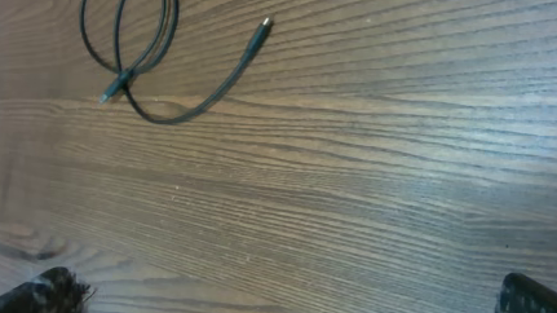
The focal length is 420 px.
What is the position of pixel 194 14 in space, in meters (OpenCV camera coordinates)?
(-0.077, -0.130, 0.383)

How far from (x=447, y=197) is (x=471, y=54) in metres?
0.090

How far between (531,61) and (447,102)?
0.052 meters

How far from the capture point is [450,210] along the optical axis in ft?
0.855

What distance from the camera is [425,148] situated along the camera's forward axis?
269 mm

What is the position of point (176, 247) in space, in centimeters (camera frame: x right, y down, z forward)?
(-9.3, 8.3, 39.3)

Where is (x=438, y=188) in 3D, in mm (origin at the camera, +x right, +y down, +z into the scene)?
(102, 20, 265)

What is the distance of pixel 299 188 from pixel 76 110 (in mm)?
303

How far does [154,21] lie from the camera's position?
412 millimetres

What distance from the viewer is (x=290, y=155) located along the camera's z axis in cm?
32.6

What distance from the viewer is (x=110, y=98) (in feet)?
1.474

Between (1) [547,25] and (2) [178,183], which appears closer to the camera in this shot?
(1) [547,25]

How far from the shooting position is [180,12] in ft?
1.289

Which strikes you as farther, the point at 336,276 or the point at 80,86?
the point at 80,86

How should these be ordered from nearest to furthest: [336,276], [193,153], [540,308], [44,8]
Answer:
1. [540,308]
2. [336,276]
3. [193,153]
4. [44,8]

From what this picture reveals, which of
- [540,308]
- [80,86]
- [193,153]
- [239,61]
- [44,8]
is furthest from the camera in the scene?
[44,8]

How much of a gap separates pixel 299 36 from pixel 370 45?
0.060 metres

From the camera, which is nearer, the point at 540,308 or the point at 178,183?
the point at 540,308

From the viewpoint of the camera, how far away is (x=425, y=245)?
269 mm

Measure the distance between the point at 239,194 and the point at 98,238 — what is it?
0.651 feet

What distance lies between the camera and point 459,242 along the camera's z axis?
0.846 ft

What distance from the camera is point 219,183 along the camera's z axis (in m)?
0.365

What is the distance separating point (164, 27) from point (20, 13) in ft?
0.938
